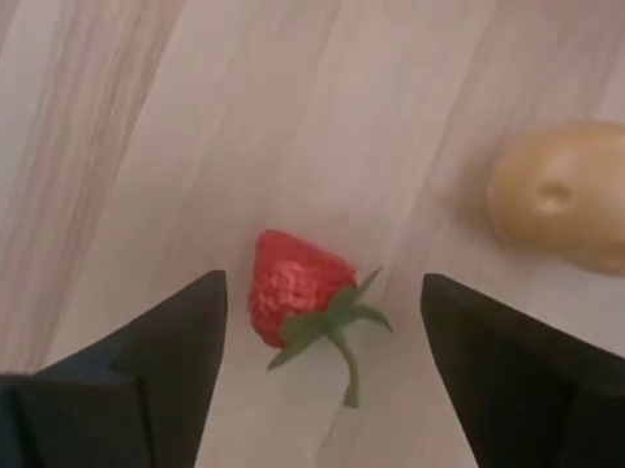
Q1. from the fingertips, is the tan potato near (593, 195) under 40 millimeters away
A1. No.

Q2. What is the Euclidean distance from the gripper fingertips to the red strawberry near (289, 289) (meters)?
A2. 0.011 meters.

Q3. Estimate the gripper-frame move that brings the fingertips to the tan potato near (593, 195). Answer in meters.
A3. Right 0.070 meters / up 0.026 meters / forward 0.011 meters.

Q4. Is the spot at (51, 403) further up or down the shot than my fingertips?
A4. Down.

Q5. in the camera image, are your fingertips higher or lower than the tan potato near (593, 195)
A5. Lower.

